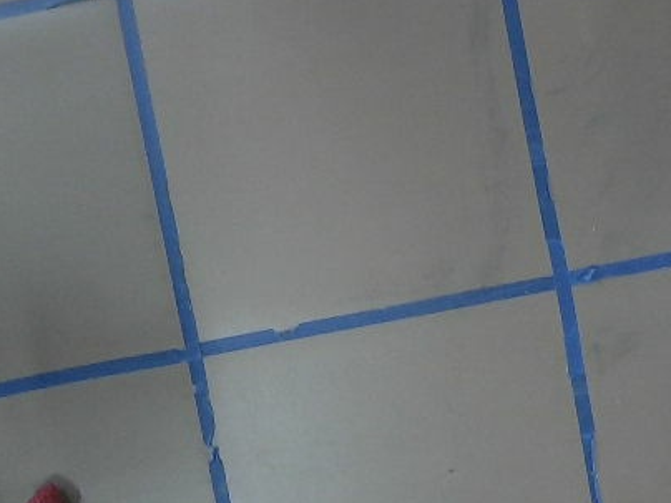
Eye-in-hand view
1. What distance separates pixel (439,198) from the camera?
492mm or so.
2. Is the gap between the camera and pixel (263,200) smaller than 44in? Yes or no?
Yes.
